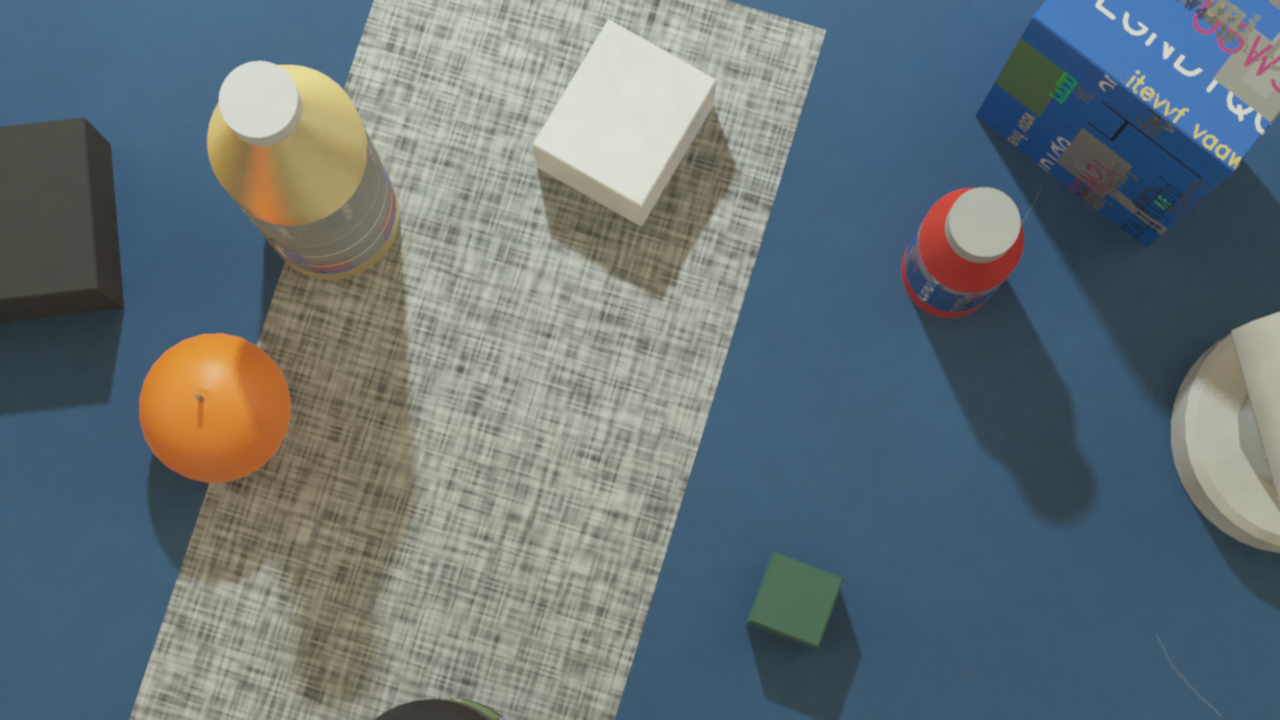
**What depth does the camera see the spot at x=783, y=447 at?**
approx. 1009 mm

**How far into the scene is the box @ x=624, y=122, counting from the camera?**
approx. 987 mm

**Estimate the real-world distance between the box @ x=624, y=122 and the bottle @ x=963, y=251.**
approx. 172 mm

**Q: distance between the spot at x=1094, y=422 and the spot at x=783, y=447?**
approx. 146 mm

